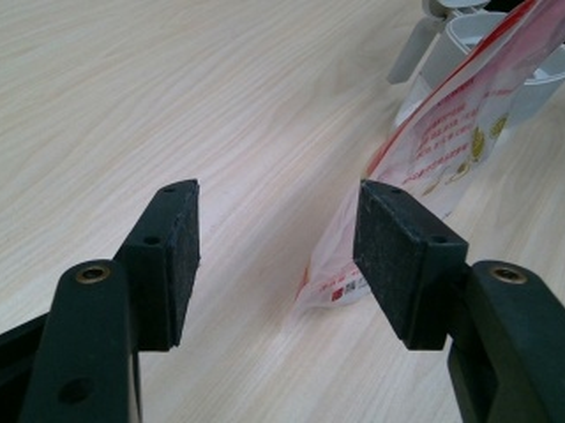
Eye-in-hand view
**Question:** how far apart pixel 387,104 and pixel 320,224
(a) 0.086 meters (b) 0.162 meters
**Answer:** b

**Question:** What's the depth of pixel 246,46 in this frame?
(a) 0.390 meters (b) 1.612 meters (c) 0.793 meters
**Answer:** a

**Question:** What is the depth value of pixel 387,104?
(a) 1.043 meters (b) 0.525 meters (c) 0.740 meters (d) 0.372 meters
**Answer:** d

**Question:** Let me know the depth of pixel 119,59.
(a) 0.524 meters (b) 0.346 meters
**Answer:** b

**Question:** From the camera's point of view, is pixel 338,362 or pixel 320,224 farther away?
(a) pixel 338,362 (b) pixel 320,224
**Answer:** b

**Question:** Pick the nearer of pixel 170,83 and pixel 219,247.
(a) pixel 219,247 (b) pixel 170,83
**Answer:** a

